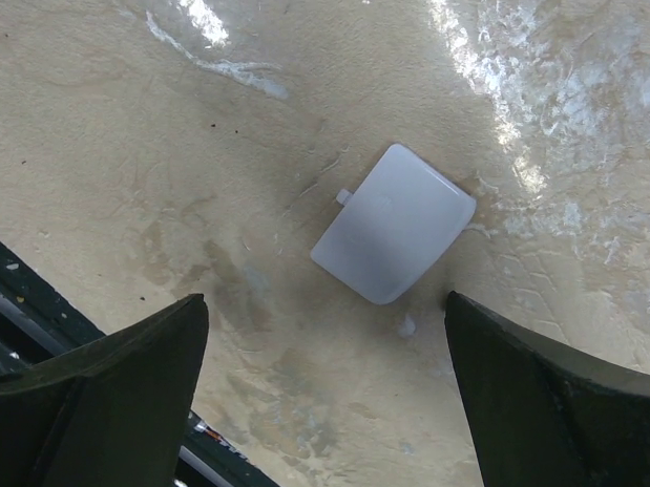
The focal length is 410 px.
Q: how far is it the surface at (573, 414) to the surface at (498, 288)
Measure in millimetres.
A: ~80 millimeters
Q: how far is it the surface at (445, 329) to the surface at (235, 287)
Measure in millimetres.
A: ~79 millimeters
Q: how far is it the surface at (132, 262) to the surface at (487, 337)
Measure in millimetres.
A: ~126 millimeters
